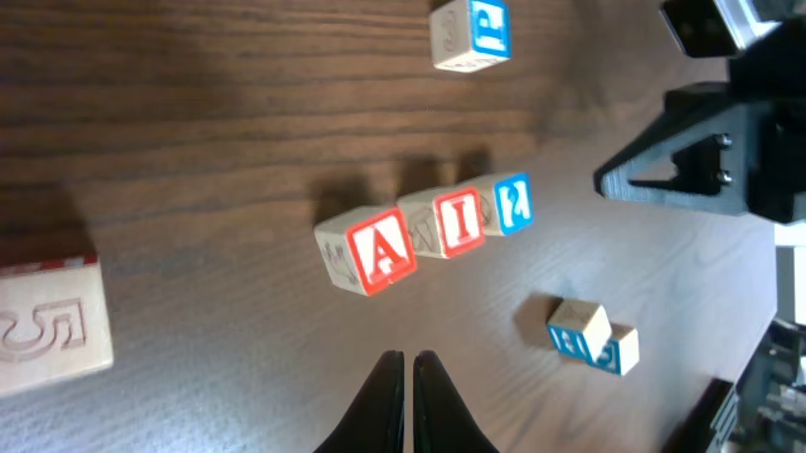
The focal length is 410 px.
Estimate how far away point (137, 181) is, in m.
0.146
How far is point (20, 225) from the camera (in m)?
0.128
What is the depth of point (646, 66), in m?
0.393
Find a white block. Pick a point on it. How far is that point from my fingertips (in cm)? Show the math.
Where the fingertips would meet: pixel (401, 371), depth ≈ 9.5 cm
White block: pixel (471, 20), depth ≈ 20.4 cm
Ahead = object depth - fingertip depth = 20.4 - 9.5 = 10.9 cm
Right of the fingertips ≈ 3.4 cm
Down from the fingertips ≈ -13.7 cm
Total distance = √(ahead² + right² + down²) = √(10.9² + 3.4² + (-13.7)²) = 17.8 cm
